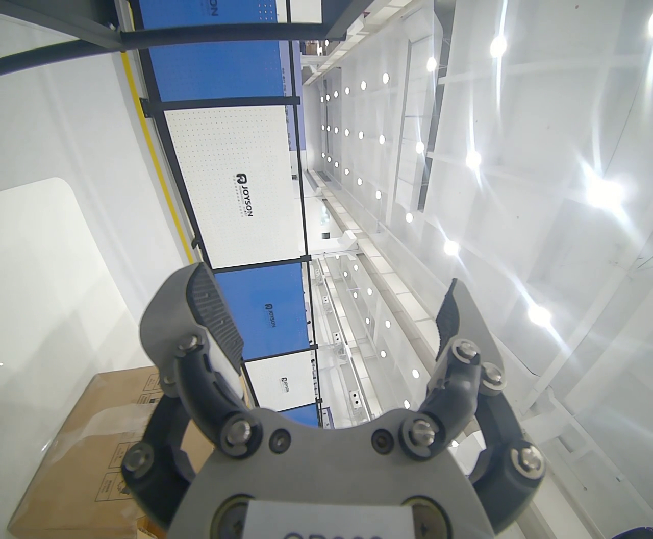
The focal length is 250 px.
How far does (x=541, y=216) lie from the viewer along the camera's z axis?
5.70 m

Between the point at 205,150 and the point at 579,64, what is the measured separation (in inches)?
268.40

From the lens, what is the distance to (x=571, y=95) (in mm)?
4342

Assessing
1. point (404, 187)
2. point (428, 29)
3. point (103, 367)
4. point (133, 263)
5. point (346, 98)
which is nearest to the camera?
point (103, 367)

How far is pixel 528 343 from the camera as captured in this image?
21.571 feet

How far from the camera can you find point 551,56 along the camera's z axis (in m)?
4.41

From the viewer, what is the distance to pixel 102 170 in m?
1.30

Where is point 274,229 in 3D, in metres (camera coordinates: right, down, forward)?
(-0.595, -0.403, 2.485)

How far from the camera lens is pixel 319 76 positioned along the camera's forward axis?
12.60m

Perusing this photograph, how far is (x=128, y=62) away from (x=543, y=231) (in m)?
7.78

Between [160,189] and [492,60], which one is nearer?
[160,189]

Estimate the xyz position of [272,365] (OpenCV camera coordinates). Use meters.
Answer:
(-0.886, 1.396, 3.514)

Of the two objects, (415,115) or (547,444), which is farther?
(415,115)

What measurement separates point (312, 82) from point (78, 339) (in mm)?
15728

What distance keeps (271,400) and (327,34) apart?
4.49m

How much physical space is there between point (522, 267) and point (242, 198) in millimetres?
7312

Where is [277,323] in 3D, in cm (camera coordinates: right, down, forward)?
(-71.2, 70.4, 313.6)

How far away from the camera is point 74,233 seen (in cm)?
39.1

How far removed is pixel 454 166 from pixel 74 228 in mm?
9234

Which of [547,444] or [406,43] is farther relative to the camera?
[406,43]

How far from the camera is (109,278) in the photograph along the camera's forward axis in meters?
0.46

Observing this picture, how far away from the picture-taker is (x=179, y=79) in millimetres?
1736

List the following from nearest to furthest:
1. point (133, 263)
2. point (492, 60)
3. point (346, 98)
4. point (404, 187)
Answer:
point (133, 263) → point (492, 60) → point (404, 187) → point (346, 98)
